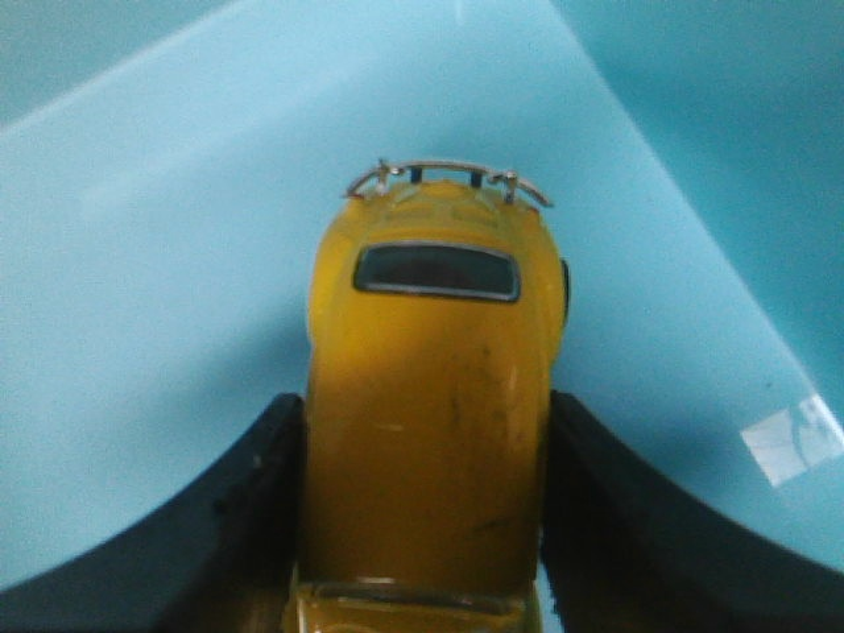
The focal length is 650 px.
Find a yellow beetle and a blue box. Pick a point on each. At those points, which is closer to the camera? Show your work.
Yellow beetle: at (427, 410), depth: about 9.1 cm
Blue box: at (158, 264), depth: about 18.1 cm
Depths: 9.1 < 18.1
Closer to the camera: yellow beetle
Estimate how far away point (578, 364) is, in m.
0.168
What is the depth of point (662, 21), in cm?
14.9
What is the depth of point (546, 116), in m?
0.177
